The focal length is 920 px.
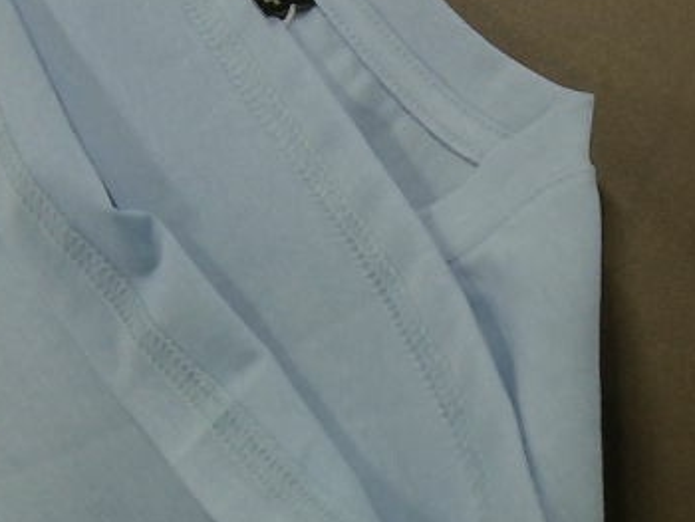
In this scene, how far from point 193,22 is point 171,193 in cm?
4.8

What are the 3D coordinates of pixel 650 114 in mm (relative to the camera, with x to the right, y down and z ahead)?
(72, -35, 217)

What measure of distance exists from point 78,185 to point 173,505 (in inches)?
3.55

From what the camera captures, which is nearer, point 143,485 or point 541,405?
point 541,405

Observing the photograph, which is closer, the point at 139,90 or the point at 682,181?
the point at 682,181

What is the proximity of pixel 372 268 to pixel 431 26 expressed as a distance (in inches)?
2.53

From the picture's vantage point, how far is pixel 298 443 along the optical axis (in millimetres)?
224

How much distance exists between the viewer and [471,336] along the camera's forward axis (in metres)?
0.218

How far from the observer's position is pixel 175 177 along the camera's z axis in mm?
252

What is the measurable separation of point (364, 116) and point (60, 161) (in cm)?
8.6

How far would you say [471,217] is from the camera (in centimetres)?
22.4

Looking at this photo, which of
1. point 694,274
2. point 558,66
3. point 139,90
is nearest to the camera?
point 694,274

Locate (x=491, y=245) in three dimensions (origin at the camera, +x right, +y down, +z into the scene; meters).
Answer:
(0.035, -0.004, 0.221)

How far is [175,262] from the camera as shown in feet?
0.808

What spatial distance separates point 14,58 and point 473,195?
0.140 metres

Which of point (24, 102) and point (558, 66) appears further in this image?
point (24, 102)

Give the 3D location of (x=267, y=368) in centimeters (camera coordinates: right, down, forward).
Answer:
(-2.0, 2.7, 23.2)

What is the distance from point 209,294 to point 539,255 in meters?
0.085

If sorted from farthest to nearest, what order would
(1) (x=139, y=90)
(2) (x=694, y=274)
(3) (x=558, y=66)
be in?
(1) (x=139, y=90) → (3) (x=558, y=66) → (2) (x=694, y=274)

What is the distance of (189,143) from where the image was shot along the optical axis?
25.3 cm

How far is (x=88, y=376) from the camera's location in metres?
0.249

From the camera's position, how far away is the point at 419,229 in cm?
22.8

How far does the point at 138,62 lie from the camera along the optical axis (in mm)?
264
